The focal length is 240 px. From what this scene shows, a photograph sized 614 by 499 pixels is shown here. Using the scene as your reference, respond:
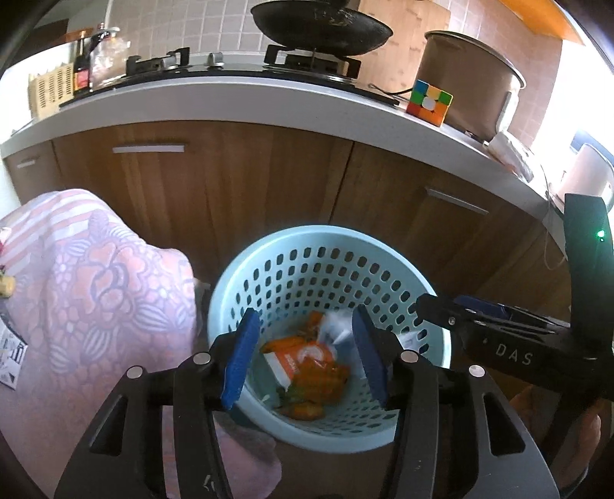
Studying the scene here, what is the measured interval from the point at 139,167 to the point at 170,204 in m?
0.089

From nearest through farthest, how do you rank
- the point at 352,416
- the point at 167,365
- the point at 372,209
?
1. the point at 167,365
2. the point at 352,416
3. the point at 372,209

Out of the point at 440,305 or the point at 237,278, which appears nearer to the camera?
the point at 440,305

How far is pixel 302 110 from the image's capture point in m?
0.236

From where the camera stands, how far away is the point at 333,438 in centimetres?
14.8

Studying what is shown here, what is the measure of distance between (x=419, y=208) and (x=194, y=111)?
35.4 cm

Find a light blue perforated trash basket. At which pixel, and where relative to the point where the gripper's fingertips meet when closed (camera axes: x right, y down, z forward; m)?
[383, 264], offset (0.107, -0.020, 0.189)

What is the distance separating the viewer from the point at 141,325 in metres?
0.138

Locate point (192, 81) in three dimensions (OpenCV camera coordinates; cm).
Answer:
(-14.2, -21.3, 20.8)

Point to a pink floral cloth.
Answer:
(96, 291)

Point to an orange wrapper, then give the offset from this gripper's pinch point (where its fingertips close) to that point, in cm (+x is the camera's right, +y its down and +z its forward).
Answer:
(307, 368), offset (-0.1, 15.8, 23.6)

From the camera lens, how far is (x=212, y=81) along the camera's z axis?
0.210m

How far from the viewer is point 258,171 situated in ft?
1.025

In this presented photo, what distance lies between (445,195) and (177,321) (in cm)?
38.2

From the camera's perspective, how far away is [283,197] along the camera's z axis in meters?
0.344

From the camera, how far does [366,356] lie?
89 mm

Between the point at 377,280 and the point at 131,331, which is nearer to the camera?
the point at 131,331

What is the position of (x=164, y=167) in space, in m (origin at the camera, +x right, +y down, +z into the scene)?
(-0.221, -0.133, 0.298)

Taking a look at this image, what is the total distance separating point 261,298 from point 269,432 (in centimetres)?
20.1

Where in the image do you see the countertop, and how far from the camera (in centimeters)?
(268, 103), 22.8 centimeters

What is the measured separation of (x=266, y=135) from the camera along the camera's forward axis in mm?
271
